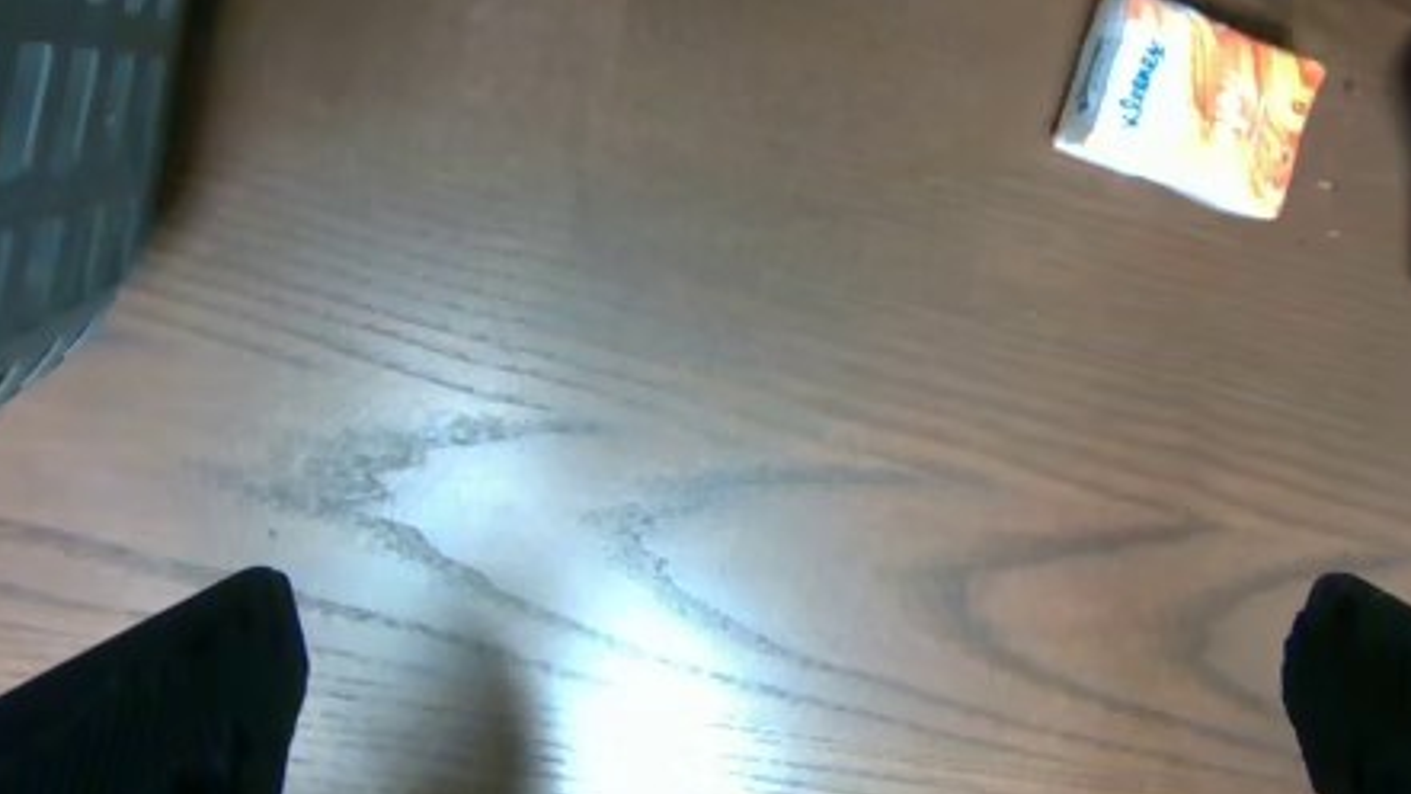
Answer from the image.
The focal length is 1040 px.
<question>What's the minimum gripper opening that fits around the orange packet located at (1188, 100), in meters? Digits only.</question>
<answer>0.072</answer>
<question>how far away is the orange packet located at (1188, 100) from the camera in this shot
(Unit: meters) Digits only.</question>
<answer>0.315</answer>
